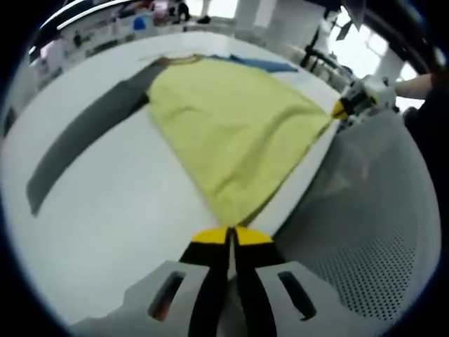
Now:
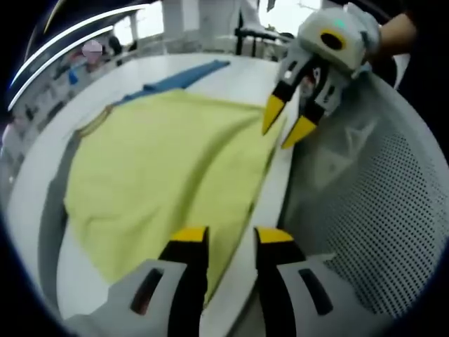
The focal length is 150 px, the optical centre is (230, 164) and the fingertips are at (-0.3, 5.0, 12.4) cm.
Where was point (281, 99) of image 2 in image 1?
[343, 106]
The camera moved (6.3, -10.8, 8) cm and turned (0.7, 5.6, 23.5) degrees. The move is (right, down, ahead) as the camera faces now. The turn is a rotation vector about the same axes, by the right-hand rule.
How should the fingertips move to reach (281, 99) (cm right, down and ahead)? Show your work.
Match in image 1: (343, 106)
Lens distortion: too large to triangulate
Depth ≈ 14.7 cm
Right of the camera ≈ 5.6 cm
Down from the camera ≈ -7.1 cm
From the fingertips = (right, down, depth) − fingertips = (5.6, -7.1, 14.7) − (-0.3, 5.0, 12.4) = (5.9, -12.1, 2.3) cm
Would the fingertips close on that exact spot? no
